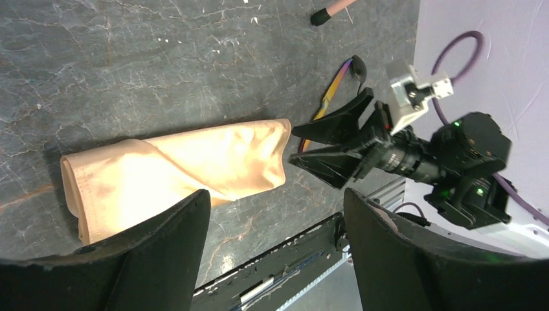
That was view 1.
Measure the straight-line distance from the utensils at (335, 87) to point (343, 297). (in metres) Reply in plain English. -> Looks like 0.497 m.
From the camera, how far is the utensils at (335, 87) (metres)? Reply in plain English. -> It's about 0.497 m away.
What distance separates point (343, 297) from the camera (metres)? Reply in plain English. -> About 0.672 m.
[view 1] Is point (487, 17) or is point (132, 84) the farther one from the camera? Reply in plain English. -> Point (487, 17) lies farther out.
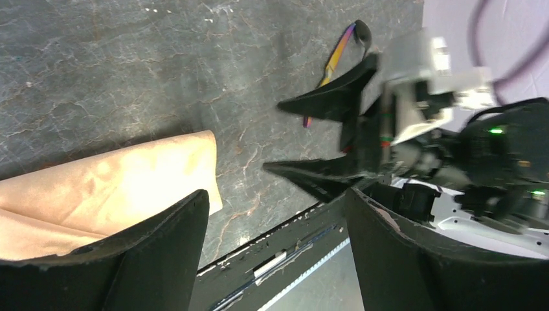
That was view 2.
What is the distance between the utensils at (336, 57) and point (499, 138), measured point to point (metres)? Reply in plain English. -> Straight line: 0.322 m.
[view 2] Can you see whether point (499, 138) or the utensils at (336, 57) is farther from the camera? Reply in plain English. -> Probably the utensils at (336, 57).
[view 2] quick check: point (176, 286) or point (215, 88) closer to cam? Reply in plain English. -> That's point (176, 286).
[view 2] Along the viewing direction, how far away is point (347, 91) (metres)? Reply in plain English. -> Somewhere near 0.276 m.
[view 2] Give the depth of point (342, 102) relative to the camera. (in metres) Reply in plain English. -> Maybe 0.293 m.
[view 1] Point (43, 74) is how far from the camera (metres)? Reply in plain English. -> About 0.211 m from the camera.
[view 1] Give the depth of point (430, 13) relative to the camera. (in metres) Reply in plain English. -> About 0.751 m.
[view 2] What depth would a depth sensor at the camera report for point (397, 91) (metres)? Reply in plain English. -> Looks like 0.188 m.
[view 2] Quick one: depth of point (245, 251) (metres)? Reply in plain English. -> I'd say 0.396 m.
